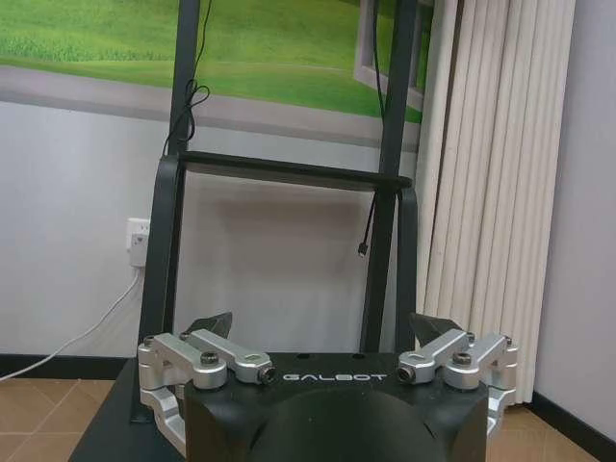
Query: I'd like the distance from the camera to point (152, 50).
Result: Close to 93.9 cm.
Query: how far apart point (530, 271) and point (152, 50)
Result: Just about 114.0 cm.
Query: Is point (553, 26) in excess of 240 cm from the lens?
Result: No
Query: What is the true 3D distance from point (532, 74) to point (445, 305)?
Result: roughly 63.7 cm
Query: What is the direct line distance between point (194, 156) and point (354, 194)?
Result: Just about 48.4 cm.
